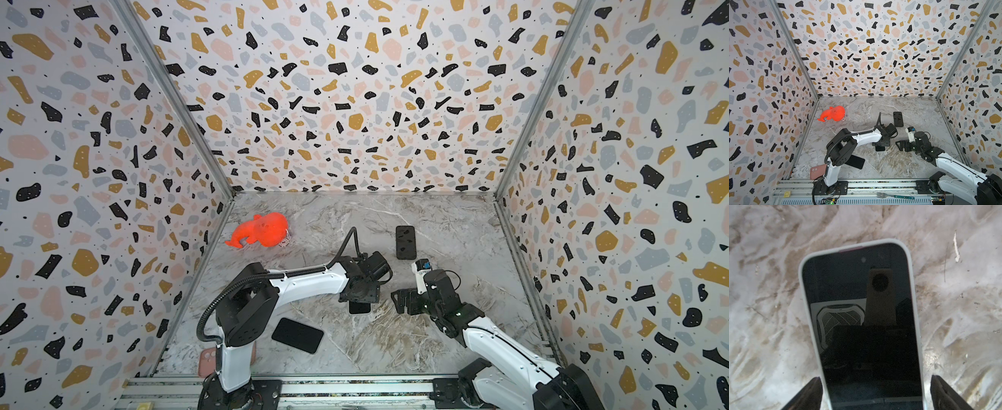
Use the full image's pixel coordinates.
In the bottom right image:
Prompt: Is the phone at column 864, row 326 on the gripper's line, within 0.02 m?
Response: no

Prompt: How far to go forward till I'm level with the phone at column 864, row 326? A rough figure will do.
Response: Estimated 0.02 m.

